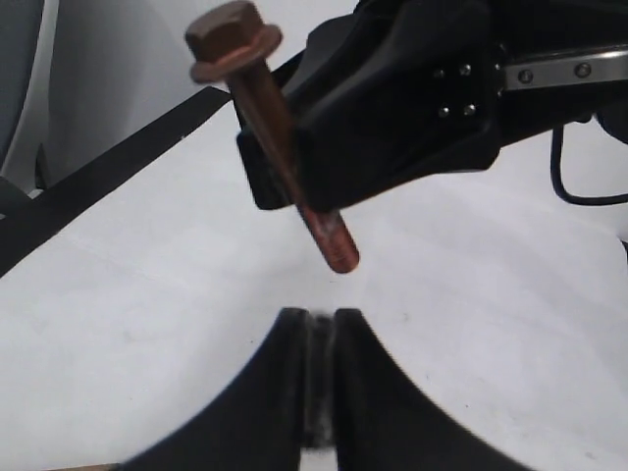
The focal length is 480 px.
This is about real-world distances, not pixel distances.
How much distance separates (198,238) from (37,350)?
6.64 inches

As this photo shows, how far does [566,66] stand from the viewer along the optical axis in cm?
13.5

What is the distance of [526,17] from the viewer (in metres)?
0.134

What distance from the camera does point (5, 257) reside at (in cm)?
42.2

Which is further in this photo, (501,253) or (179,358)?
(501,253)

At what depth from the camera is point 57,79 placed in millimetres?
827

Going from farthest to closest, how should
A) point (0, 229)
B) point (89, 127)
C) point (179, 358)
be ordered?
point (89, 127)
point (0, 229)
point (179, 358)

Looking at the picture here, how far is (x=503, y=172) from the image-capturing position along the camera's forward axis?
662 mm

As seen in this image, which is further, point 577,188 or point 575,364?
point 577,188

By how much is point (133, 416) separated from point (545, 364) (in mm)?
361

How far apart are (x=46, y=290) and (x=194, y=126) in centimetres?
30.1

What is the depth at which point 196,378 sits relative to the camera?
374mm

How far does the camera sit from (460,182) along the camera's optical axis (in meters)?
0.675

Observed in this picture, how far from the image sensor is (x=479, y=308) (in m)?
0.495

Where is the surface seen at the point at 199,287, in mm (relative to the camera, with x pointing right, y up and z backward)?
(-104, -66, -440)

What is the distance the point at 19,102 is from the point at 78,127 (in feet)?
1.101

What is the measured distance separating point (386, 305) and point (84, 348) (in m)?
0.264

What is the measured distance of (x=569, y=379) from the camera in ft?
1.478

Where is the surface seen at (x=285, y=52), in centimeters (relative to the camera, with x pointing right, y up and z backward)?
(-4.0, 21.9, -65.7)

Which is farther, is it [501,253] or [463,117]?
[501,253]

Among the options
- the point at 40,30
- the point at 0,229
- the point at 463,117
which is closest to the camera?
the point at 463,117

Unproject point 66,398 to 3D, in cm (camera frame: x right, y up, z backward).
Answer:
(-17.4, -12.9, -34.2)

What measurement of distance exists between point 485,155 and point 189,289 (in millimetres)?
348
